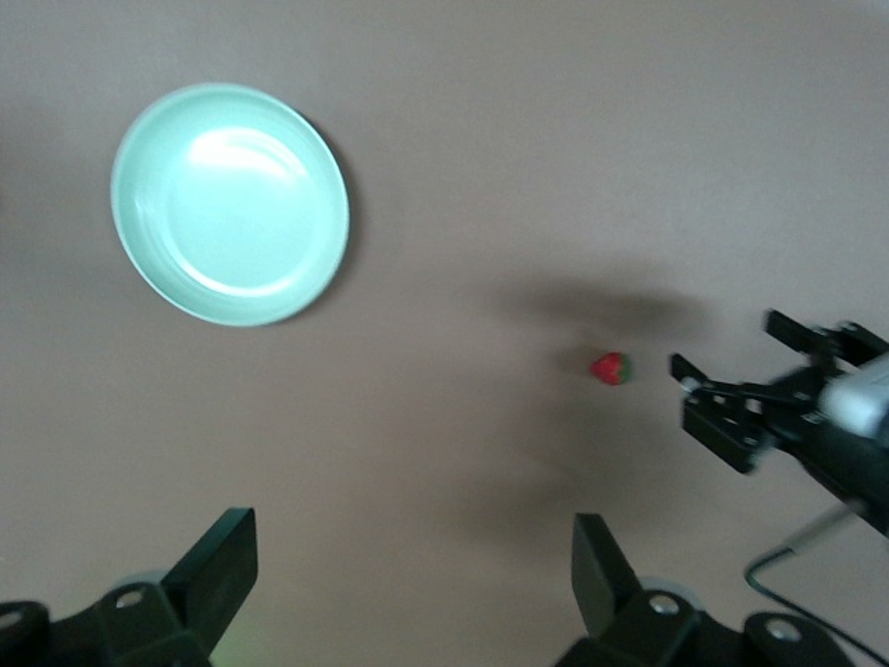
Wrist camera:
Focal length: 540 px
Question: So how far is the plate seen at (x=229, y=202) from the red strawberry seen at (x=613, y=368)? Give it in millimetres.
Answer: 378 mm.

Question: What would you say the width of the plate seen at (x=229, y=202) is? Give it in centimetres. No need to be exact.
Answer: 20 cm.

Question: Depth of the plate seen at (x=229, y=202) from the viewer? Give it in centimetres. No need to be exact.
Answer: 47 cm.

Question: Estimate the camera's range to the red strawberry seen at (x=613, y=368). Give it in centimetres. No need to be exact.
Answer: 50 cm.

